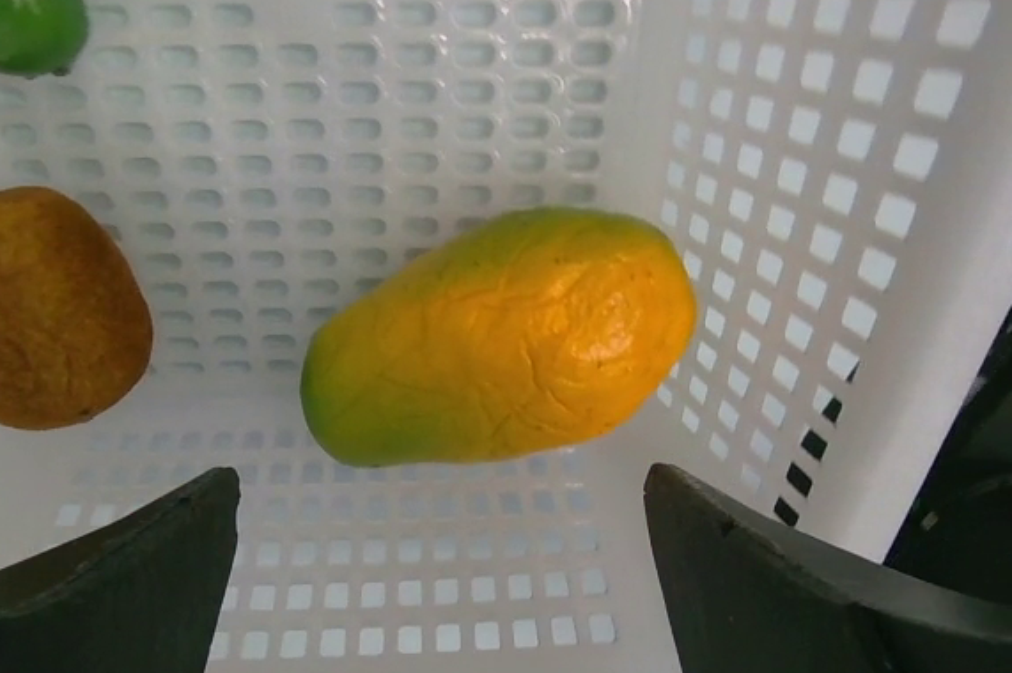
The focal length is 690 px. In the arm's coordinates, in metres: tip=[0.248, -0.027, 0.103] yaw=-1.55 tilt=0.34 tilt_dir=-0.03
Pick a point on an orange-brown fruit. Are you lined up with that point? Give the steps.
Orange-brown fruit: at (20, 307)
Spot straight below the gripper: (441, 415)
Offset right in the image ≈ -0.103 m
Offset up in the image ≈ 0.026 m
Image right, in the arm's axes = (cos(yaw), sin(yaw)) = (cos(-1.55), sin(-1.55)) = (0.021, -1.000)
Image up, in the arm's axes = (-sin(yaw), cos(yaw)) = (1.000, 0.021)
Move = offset right × image right + offset up × image up = -0.103 × (0.021, -1.000) + 0.026 × (1.000, 0.021) = (0.024, 0.104) m
Target = tip + move = (0.248, -0.027) + (0.024, 0.104) = (0.272, 0.077) m
Length of the move = √(0.024² + 0.104²) = 0.107 m
Lined up (within 0.02 m)? 0.107 ≥ 0.02, so no
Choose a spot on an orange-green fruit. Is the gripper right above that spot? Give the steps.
Orange-green fruit: at (498, 337)
Spot straight below the gripper: (441, 415)
Offset right in the image ≈ 0.014 m
Offset up in the image ≈ 0.023 m
Image right, in the arm's axes = (cos(yaw), sin(yaw)) = (cos(-1.55), sin(-1.55)) = (0.021, -1.000)
Image up, in the arm's axes = (-sin(yaw), cos(yaw)) = (1.000, 0.021)
Move = offset right × image right + offset up × image up = 0.014 × (0.021, -1.000) + 0.023 × (1.000, 0.021) = (0.023, -0.014) m
Target = tip + move = (0.248, -0.027) + (0.023, -0.014) = (0.271, -0.041) m
Length of the move = √(0.023² + (-0.014)²) = 0.027 m
Lined up (within 0.02 m)? 0.027 ≥ 0.02, so no
